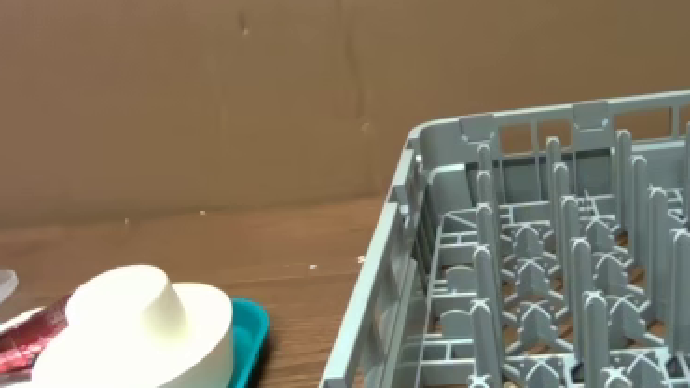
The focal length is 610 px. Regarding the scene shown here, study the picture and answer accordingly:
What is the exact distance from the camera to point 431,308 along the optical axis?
41.4 centimetres

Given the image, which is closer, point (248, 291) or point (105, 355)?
point (105, 355)

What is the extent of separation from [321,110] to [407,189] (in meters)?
0.252

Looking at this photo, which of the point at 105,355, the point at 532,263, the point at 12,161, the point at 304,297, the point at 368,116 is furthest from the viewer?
the point at 12,161

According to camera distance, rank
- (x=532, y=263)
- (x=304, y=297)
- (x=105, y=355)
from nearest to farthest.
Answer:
(x=105, y=355)
(x=532, y=263)
(x=304, y=297)

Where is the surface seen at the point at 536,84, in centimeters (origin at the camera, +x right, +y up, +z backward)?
(18.6, 10.6, -57.1)

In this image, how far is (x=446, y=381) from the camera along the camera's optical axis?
1.195 ft

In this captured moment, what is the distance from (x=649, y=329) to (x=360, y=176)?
0.355m

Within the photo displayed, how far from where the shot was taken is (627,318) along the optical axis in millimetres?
353

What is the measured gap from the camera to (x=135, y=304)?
0.362 m

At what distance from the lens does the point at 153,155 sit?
0.701 m

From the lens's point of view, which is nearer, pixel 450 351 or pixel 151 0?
pixel 450 351

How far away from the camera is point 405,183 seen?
400 millimetres

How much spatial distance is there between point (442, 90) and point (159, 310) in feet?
1.150

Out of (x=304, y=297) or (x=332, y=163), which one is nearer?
(x=304, y=297)

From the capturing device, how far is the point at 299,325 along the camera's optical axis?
0.460 meters

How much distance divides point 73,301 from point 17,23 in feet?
1.365

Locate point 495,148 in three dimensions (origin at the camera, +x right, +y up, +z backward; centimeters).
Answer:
(12.8, 3.9, -50.5)

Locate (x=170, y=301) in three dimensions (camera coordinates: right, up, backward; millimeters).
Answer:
(-100, -63, -372)

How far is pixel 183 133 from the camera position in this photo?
681mm

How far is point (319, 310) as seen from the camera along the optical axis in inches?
18.62

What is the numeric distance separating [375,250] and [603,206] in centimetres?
25.6

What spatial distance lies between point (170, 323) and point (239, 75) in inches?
13.09
